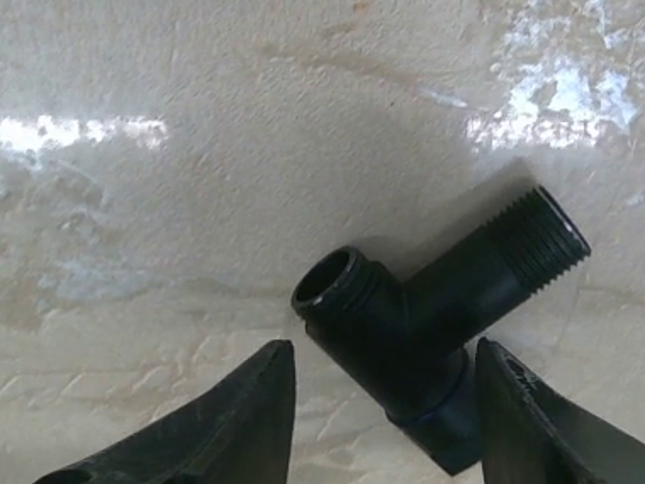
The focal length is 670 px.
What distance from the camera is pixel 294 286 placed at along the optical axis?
166 millimetres

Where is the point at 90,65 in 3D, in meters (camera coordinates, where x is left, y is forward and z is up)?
(0.047, 0.143, 0.036)

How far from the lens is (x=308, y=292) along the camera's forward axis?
6.04 inches

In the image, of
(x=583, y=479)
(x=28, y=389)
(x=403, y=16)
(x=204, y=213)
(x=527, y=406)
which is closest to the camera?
(x=583, y=479)

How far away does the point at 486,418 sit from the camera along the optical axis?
130 mm

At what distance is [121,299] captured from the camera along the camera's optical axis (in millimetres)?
168

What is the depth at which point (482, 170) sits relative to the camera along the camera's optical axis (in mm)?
151

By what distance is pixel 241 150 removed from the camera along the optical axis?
0.494ft

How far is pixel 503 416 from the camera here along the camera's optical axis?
10.8 cm

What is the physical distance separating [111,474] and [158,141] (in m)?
0.09

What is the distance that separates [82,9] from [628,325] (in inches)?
5.84

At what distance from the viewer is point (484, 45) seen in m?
0.14

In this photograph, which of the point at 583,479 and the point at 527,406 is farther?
the point at 527,406

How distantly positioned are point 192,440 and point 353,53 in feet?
0.28

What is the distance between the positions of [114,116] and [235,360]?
0.222ft

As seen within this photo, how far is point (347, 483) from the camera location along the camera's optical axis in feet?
0.64

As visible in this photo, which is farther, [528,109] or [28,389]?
[28,389]

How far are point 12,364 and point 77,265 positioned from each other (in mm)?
36

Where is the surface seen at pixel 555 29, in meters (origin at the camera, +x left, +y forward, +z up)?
(-0.049, 0.137, 0.044)

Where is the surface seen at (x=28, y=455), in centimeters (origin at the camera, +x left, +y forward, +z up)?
(8.2, 19.2, -6.0)

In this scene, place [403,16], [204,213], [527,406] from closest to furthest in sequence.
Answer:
[527,406], [403,16], [204,213]

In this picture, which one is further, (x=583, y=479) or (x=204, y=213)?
(x=204, y=213)

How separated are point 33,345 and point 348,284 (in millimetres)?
86
